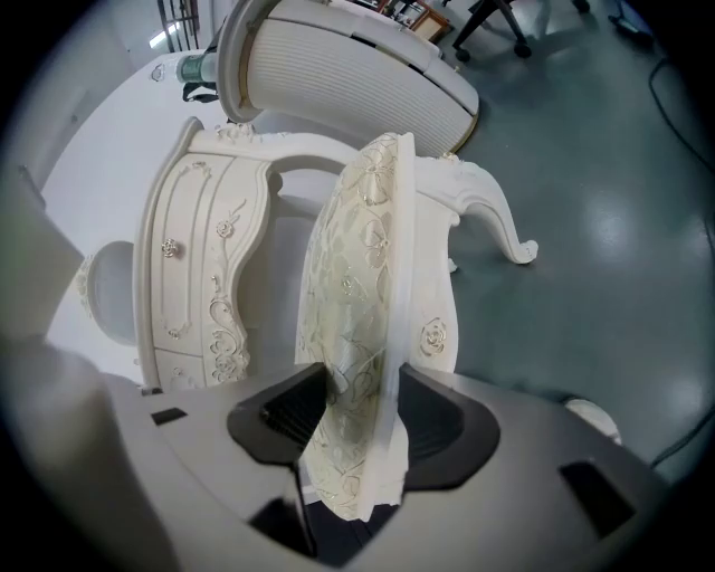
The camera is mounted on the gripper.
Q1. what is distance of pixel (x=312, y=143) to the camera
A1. 28.3 cm.

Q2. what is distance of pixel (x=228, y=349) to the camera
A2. 25.8 cm.

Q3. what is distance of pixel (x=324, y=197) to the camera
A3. 70.5 cm.

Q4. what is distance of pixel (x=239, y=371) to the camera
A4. 27.0 cm.

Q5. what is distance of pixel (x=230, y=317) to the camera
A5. 26.0 cm.

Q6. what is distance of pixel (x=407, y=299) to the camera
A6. 8.8 cm.

